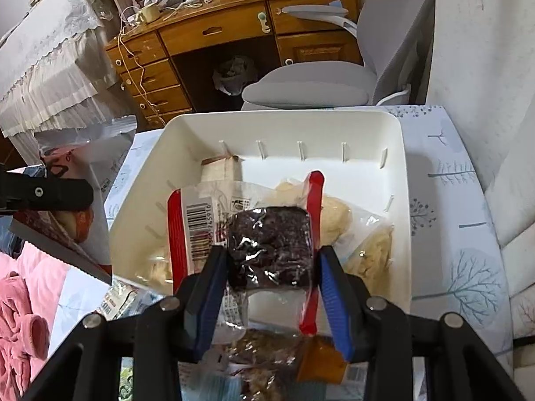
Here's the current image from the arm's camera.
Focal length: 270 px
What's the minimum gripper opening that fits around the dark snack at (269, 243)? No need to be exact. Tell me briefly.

Roughly 37 mm.

